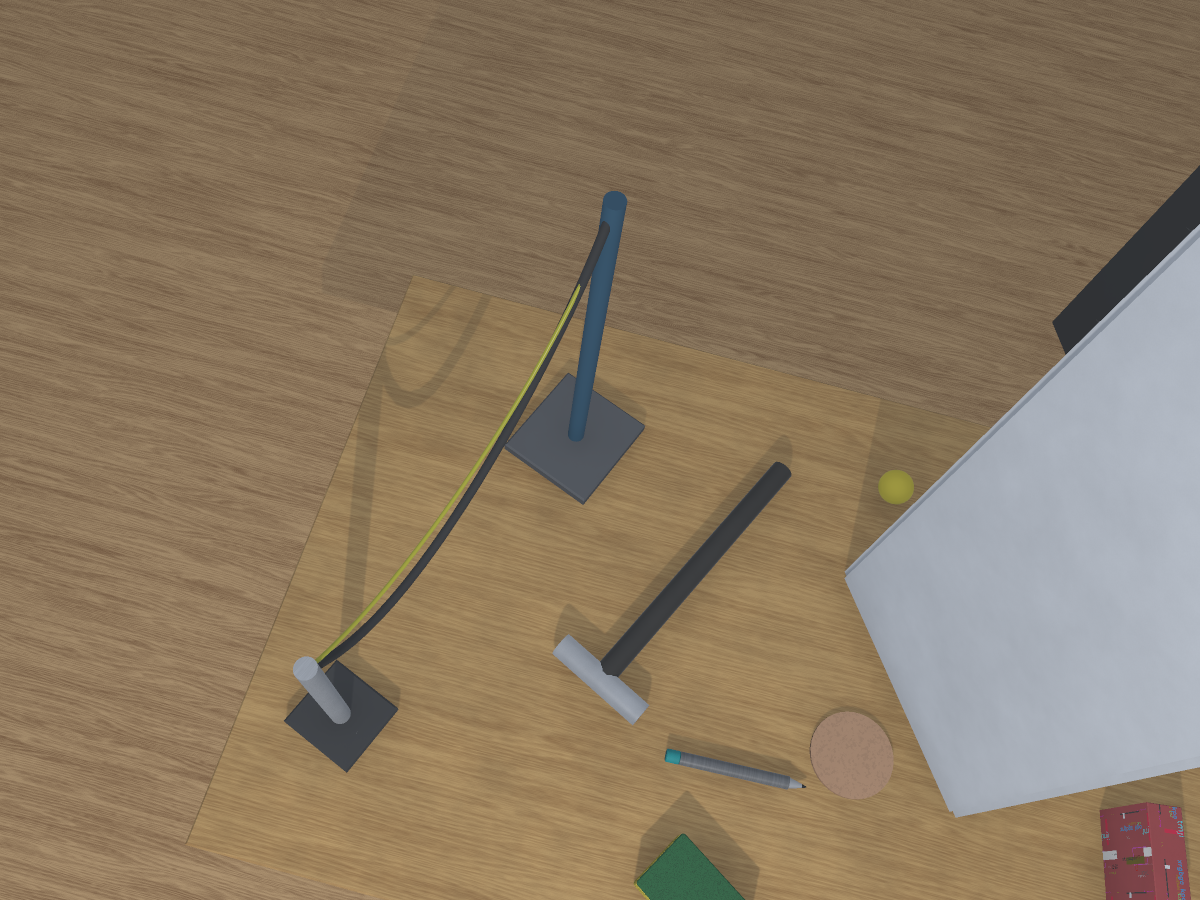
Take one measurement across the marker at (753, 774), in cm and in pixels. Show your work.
True size ≈ 14.6 cm
Opposite edges: (665, 754), (805, 786)
Size in pixels = √((805 − 665)² + (786 − 754)²) = 144 px
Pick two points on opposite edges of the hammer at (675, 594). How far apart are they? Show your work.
True size ≈ 33.5 cm
Opposite edges: (592, 688), (788, 469)
Size in pixels = √((788 − 592)² + (688 − 469)²) = 294 px
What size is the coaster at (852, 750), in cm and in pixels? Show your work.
True size ≈ 8.6 cm
Opposite edges: (852, 712), (852, 798)
Size in pixels = 798 − 712 = 86 px
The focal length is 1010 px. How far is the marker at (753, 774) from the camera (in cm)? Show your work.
Depth = focal length × true size / size in pixels = 1010 × 14.6 / 144 = 102.4 cm
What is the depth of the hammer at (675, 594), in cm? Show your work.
Depth = focal length × true size / size in pixels = 1010 × 33.5 / 294 = 115.1 cm
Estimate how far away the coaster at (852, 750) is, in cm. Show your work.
Depth = focal length × true size / size in pixels = 1010 × 8.6 / 86 = 101.0 cm
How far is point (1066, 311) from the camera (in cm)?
114.9
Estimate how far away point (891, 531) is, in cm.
100.1
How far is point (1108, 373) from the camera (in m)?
0.653
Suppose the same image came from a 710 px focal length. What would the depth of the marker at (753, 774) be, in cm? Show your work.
Depth = focal length × true size / size in pixels = 710 × 14.6 / 144 = 72.0 cm
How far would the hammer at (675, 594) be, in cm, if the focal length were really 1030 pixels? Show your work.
Depth = focal length × true size / size in pixels = 1030 × 33.5 / 294 = 117.4 cm
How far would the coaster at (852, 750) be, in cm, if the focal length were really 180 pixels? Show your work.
Depth = focal length × true size / size in pixels = 180 × 8.6 / 86 = 18.0 cm
